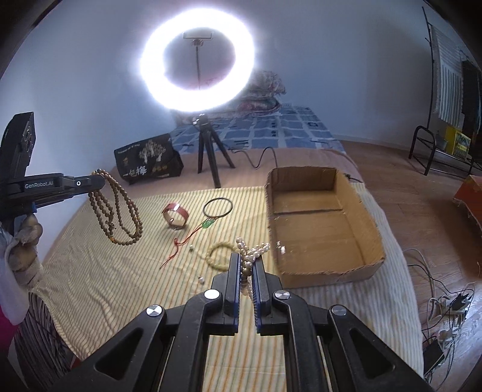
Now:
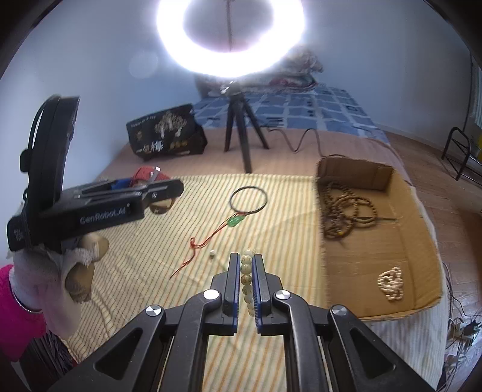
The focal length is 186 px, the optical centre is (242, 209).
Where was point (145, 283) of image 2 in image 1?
[139, 276]
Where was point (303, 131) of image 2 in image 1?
[262, 150]
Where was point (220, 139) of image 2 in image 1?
[194, 162]
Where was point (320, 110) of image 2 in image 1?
[282, 130]
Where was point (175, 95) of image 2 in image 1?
[153, 124]
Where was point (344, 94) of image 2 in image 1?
[307, 111]
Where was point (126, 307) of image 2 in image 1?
[123, 296]
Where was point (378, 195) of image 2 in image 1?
[327, 193]
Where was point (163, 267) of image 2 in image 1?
[153, 261]
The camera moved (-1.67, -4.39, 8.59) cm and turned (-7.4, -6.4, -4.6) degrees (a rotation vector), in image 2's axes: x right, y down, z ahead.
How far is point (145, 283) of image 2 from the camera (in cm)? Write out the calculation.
Same point in image 1: (139, 276)
Lens distortion: too large to triangulate
Depth by eye ~ 24.6 cm
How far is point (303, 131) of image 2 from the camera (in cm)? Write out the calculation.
Same point in image 1: (262, 150)
Lens distortion: too large to triangulate
Depth by eye ~ 51.7 cm
